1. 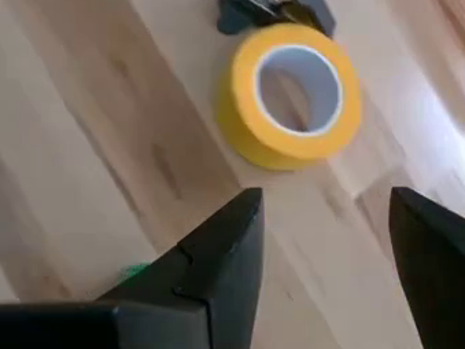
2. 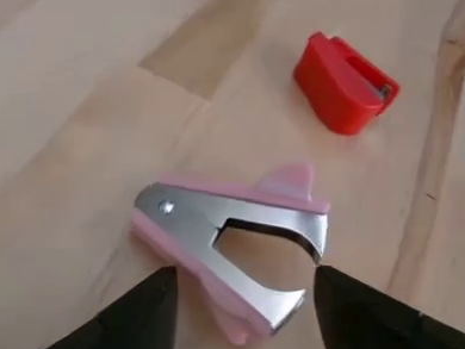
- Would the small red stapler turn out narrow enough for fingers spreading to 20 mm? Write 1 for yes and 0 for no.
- 0
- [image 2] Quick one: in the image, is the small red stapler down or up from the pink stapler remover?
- up
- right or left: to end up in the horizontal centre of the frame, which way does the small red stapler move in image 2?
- left
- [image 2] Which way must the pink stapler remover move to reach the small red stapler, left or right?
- right
